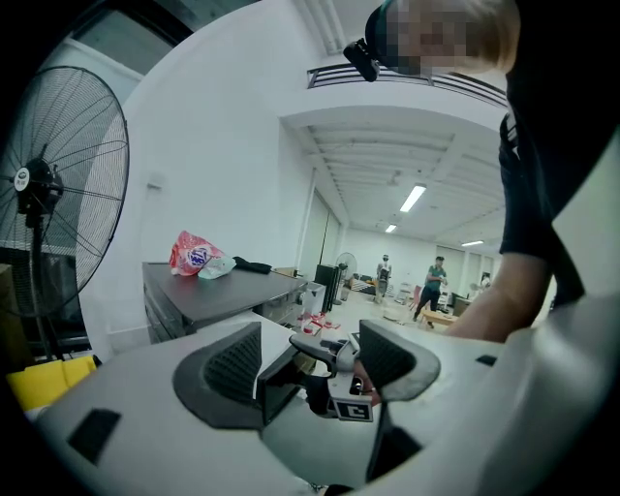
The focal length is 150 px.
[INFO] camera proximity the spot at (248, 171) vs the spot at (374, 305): the spot at (248, 171)
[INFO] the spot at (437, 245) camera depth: 4.41 m
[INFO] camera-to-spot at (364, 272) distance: 4.92 m
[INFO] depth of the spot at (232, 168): 1.01 m
